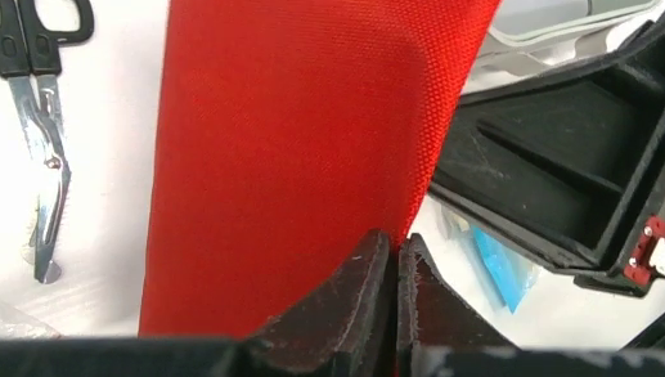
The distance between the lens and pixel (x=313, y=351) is seven centimetres.
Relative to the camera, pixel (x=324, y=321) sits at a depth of nine centimetres.
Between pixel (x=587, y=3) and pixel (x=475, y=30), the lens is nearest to pixel (x=475, y=30).
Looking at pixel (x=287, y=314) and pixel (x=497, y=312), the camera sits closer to pixel (x=287, y=314).
